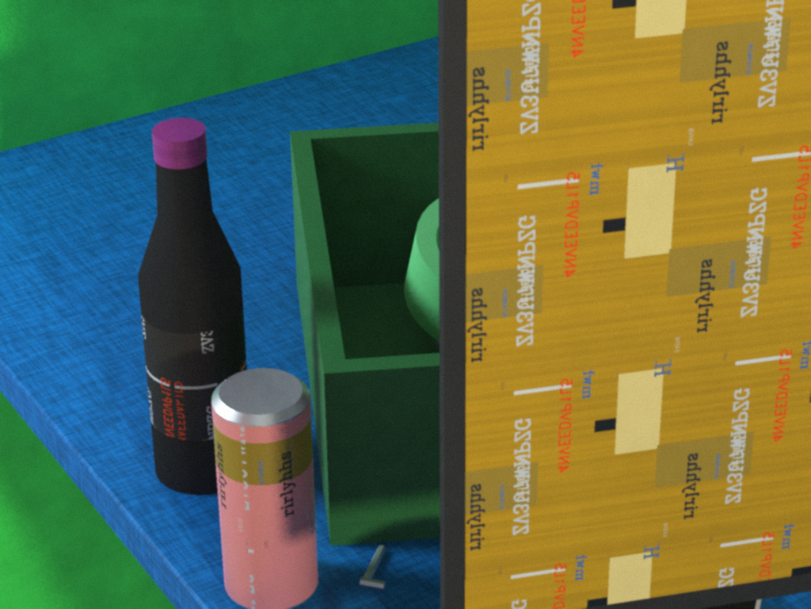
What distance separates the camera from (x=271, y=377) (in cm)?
115.1

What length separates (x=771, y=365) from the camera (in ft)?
2.939

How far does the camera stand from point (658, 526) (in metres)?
0.927

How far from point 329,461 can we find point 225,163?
496mm

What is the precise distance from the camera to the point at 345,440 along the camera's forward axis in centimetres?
120.4

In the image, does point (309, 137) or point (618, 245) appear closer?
point (618, 245)

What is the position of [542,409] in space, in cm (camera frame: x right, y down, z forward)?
(5.7, 4.3, 88.1)

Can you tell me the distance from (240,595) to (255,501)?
69 millimetres

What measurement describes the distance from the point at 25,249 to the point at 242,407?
0.468 m

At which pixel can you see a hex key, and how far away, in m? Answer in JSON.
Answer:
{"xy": [371, 570], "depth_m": 1.214}

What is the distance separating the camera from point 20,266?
4.992 feet

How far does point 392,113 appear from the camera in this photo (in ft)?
5.659

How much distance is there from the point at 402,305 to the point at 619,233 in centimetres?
62.6

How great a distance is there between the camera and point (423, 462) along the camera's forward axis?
121.8 cm

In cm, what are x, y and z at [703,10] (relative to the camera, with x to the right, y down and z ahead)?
(11.3, -11.1, 80.2)

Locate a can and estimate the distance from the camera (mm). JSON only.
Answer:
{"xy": [265, 488], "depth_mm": 1140}

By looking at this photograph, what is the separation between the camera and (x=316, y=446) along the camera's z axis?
1.327m

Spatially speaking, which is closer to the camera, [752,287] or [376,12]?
[752,287]

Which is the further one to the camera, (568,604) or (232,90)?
(232,90)
